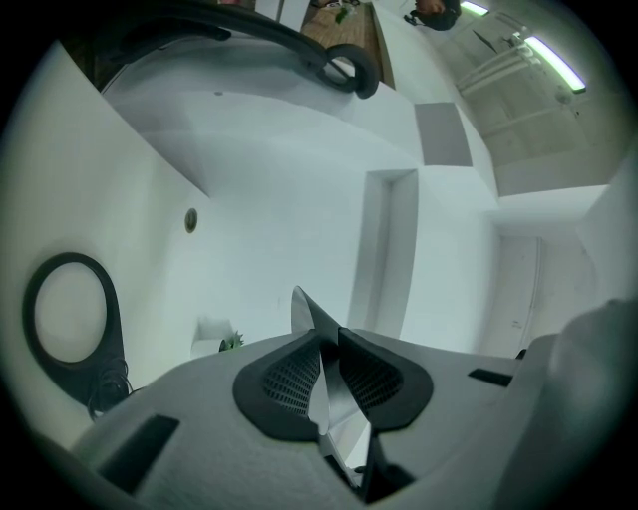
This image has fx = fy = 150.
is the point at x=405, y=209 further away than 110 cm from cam No
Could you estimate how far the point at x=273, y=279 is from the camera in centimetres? ~48.9 cm
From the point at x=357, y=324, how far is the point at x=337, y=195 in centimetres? ~54.3 cm
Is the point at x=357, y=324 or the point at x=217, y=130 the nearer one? The point at x=217, y=130
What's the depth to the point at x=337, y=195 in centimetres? ~55.6 cm
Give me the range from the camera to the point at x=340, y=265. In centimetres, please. ~57.2 cm
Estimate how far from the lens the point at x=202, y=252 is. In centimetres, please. ~40.2 cm
